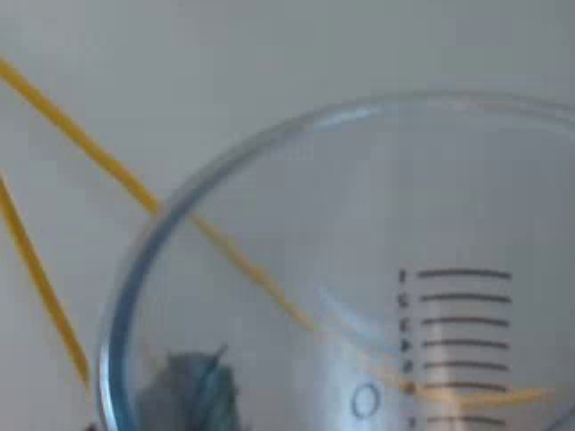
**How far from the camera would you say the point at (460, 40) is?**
42.6 in from the camera.

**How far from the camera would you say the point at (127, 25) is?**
37.2 in from the camera.

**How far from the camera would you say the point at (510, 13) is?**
43.1 in from the camera.

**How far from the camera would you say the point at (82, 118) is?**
37.5 in from the camera.

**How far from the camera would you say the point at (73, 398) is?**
40.3 in from the camera.

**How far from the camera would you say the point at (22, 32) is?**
35.8 in from the camera.

